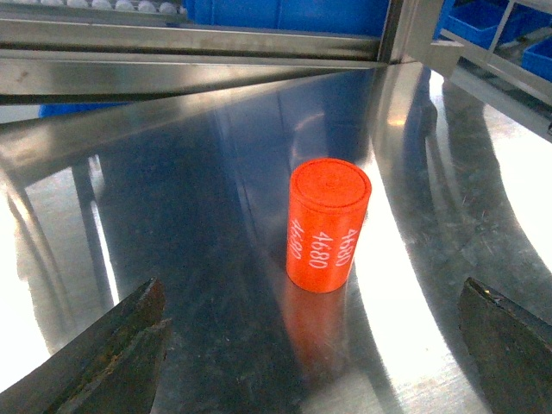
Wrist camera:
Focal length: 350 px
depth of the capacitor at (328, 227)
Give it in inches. 7.9
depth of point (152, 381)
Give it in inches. 3.4
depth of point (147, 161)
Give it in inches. 14.4
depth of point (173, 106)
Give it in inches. 17.9
